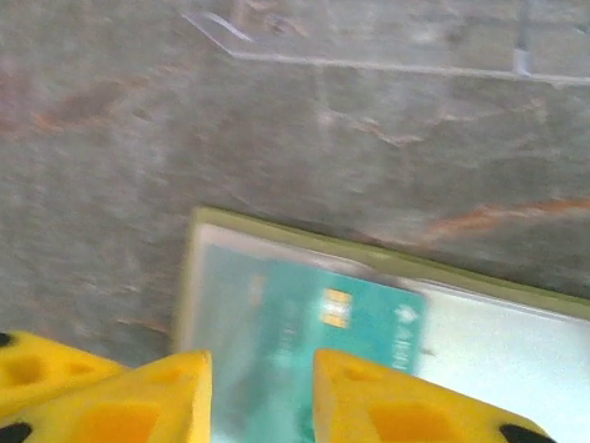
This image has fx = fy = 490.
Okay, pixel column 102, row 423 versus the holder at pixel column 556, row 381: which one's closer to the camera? pixel column 102, row 423
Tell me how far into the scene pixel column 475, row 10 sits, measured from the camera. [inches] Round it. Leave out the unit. 6
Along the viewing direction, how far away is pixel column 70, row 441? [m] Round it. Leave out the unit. 0.06
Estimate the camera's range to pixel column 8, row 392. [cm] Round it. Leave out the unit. 12
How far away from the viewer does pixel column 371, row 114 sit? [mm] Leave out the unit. 157
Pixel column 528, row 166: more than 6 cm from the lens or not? yes
